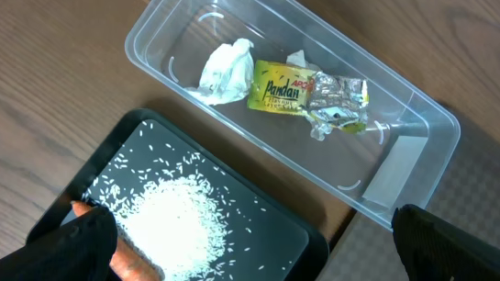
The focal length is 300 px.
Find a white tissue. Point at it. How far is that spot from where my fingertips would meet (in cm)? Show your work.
Where the fingertips would meet: pixel (249, 221), depth ≈ 9.5 cm
White tissue: pixel (227, 73), depth ≈ 32.6 cm
Forward = object depth - fingertip depth = 32.6 - 9.5 = 23.1 cm
Right of the fingertips ≈ -2.7 cm
Down from the fingertips ≈ -8.0 cm
Straight-line distance = sqrt(forward^2 + right^2 + down^2) = sqrt(23.1^2 + (-2.7)^2 + (-8.0)^2) = 24.6 cm
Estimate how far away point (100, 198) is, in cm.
33.2
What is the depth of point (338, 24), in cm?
39.5
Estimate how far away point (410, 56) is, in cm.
40.8
